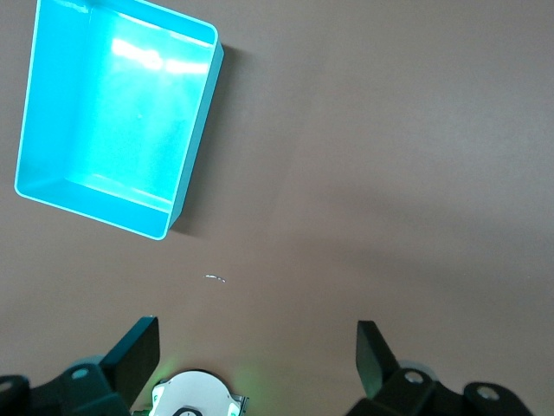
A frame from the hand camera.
Query: Which is closer: the spot at (x=283, y=348), the spot at (x=442, y=85)?
A. the spot at (x=442, y=85)
B. the spot at (x=283, y=348)
Result: A.
Query: How far off is the spot at (x=445, y=284) from the spot at (x=504, y=301)?
A. 12.4 cm
B. 20.1 cm
Result: A.
Query: Who's farther from the camera here, the spot at (x=445, y=284) or the spot at (x=239, y=48)?
A. the spot at (x=239, y=48)
B. the spot at (x=445, y=284)
Result: B.
